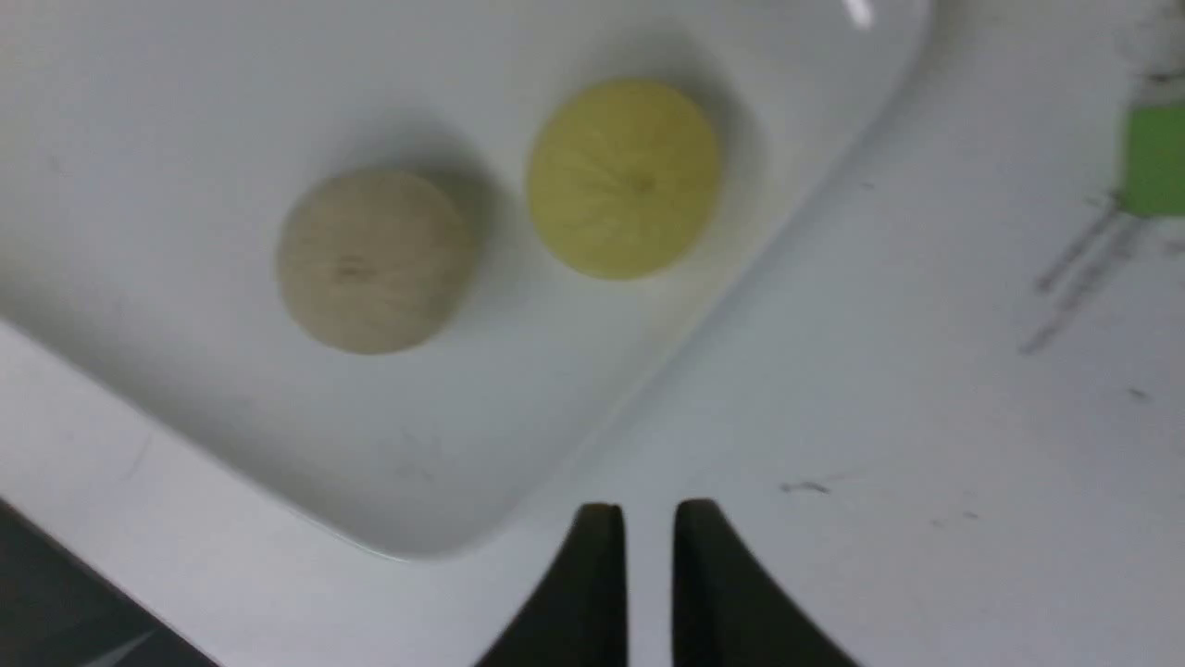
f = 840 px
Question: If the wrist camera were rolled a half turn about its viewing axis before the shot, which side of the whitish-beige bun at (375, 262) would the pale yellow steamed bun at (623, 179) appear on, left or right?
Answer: left

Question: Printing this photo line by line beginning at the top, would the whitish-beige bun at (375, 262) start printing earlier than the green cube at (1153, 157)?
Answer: no

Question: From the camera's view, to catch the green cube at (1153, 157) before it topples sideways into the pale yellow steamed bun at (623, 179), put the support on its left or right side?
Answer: left

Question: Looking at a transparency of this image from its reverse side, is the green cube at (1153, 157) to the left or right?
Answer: left

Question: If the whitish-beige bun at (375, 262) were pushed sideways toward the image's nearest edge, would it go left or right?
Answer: left

